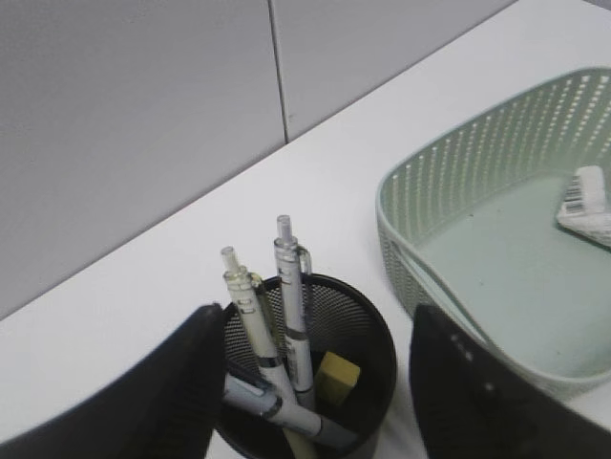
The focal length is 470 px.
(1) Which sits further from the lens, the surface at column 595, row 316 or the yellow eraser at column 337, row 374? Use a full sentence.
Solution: Of the yellow eraser at column 337, row 374 and the surface at column 595, row 316, the camera is farther from the surface at column 595, row 316.
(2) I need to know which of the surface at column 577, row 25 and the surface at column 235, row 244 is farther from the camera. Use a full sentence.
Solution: Looking at the surface at column 577, row 25 and the surface at column 235, row 244, the one further back is the surface at column 577, row 25.
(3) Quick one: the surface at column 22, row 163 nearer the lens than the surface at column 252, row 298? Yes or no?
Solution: no
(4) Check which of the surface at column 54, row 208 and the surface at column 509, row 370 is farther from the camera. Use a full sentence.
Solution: In terms of distance to the camera, between the surface at column 54, row 208 and the surface at column 509, row 370 the larger belongs to the surface at column 54, row 208.
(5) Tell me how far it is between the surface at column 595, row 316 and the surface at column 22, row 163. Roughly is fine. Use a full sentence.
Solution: The surface at column 595, row 316 and the surface at column 22, row 163 sit about 36 cm from each other.
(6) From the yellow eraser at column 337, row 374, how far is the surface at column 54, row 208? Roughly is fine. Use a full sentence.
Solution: The segment joining the yellow eraser at column 337, row 374 and the surface at column 54, row 208 has a length of 21 cm.
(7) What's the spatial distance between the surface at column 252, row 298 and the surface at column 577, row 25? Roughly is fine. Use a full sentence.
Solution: The segment joining the surface at column 252, row 298 and the surface at column 577, row 25 has a length of 48 cm.
